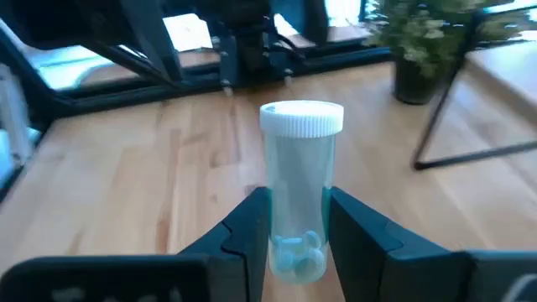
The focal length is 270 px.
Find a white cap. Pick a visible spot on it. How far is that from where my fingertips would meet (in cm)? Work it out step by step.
Where the fingertips would meet: at (300, 197), depth: about 10.9 cm
White cap: at (294, 118), depth: about 8.5 cm
Forward = object depth - fingertip depth = 8.5 - 10.9 = -2.4 cm
Right of the fingertips: about -0.4 cm
Down from the fingertips: about -2.9 cm
Distance = sqrt(forward^2 + right^2 + down^2) = sqrt((-2.4)^2 + (-0.4)^2 + (-2.9)^2) = 3.8 cm
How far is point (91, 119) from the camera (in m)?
0.463
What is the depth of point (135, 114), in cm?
46.1
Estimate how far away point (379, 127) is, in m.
0.385
